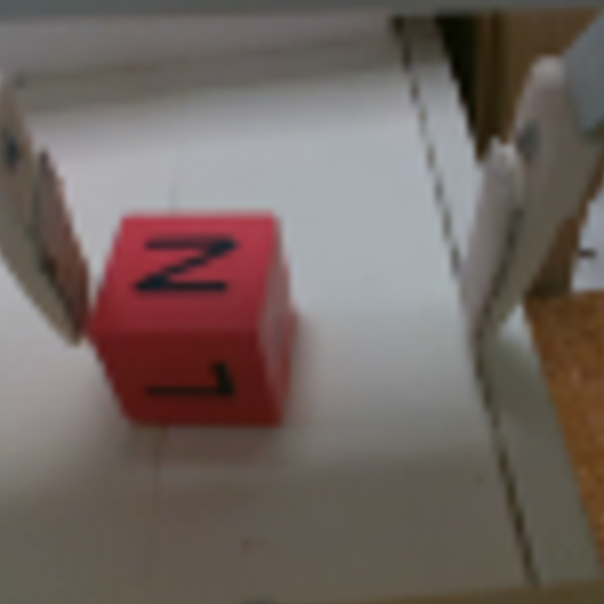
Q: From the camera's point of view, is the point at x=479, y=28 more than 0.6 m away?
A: No.
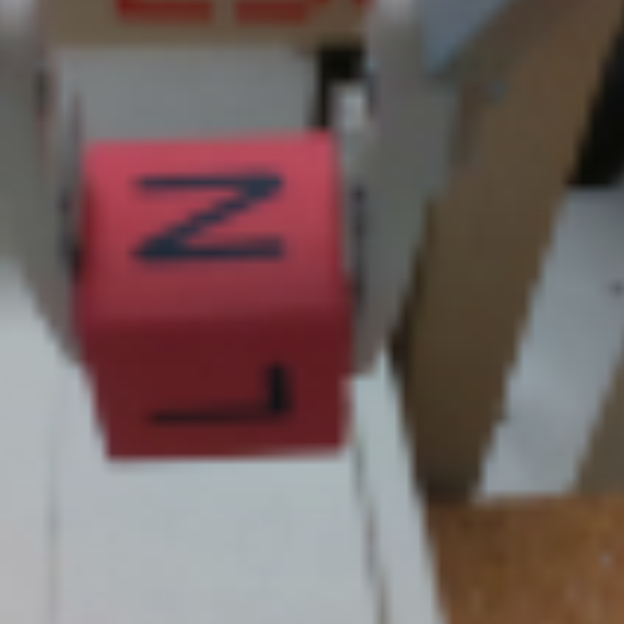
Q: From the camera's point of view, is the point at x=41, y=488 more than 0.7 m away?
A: No.
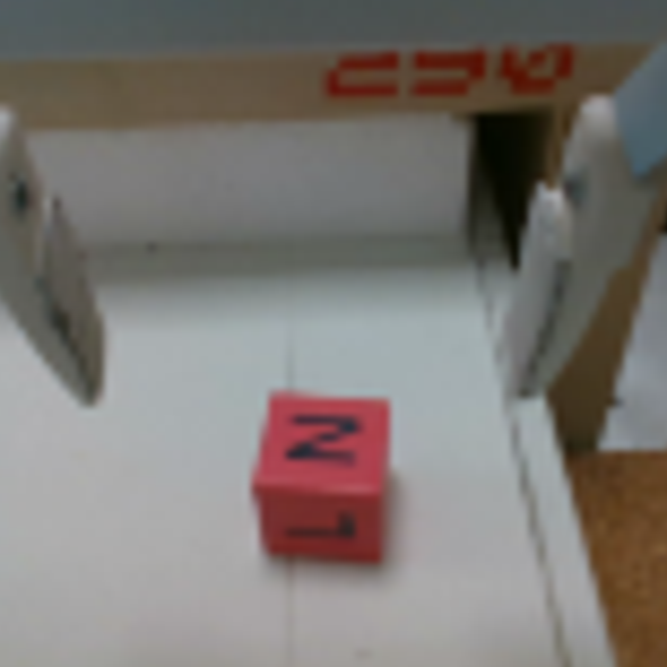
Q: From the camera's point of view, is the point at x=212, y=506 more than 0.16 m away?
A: Yes.
